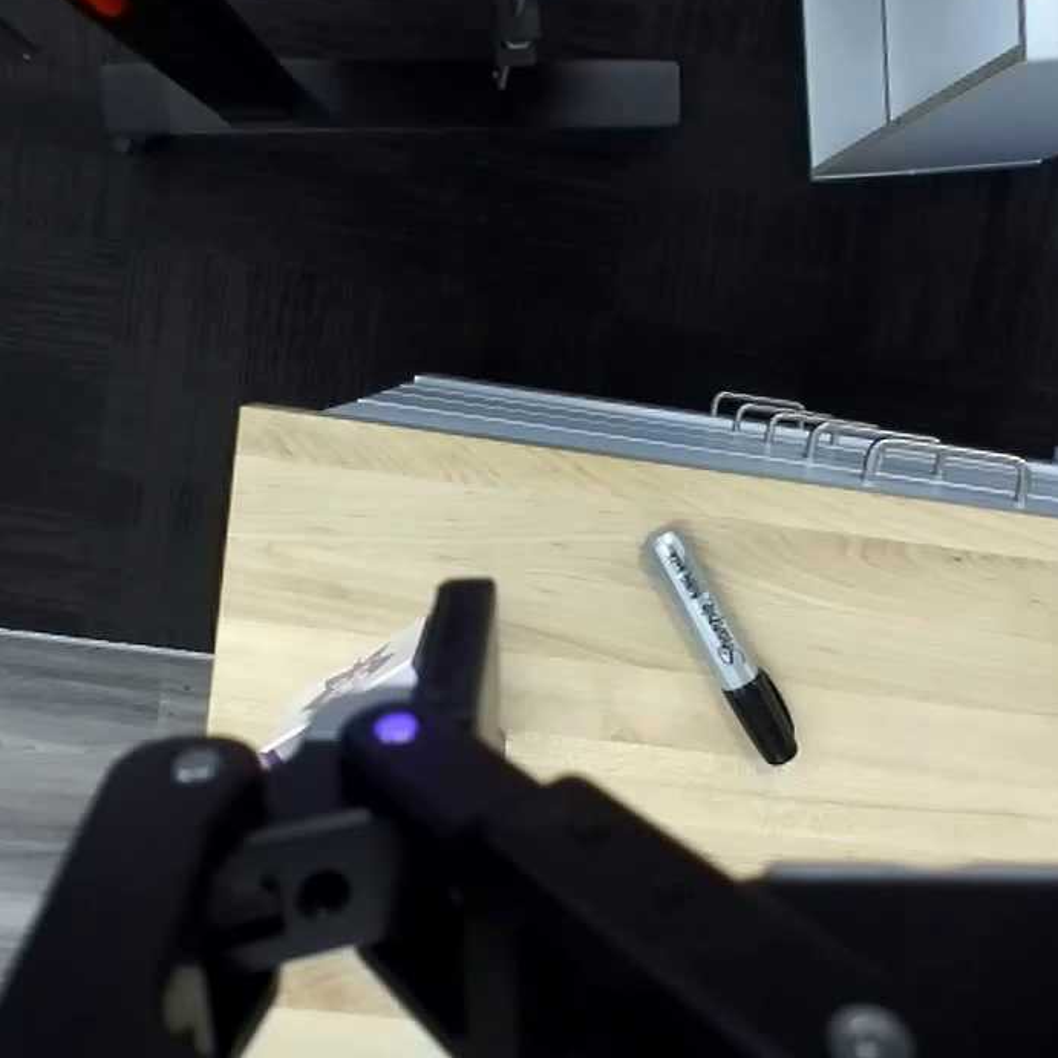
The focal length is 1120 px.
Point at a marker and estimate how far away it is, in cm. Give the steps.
Pixel: (752, 695)
Opposite edges: (654, 535), (791, 758)
Span in the image = √((791 − 654)² + (758 − 535)²) = 262 px
Actual span ≈ 13.8 cm
Depth = focal length × actual span ÷ span in the image = 1120 × 13.8 ÷ 262 = 59.0 cm
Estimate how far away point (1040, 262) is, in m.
1.463
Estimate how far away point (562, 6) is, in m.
1.372
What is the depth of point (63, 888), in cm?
9.2
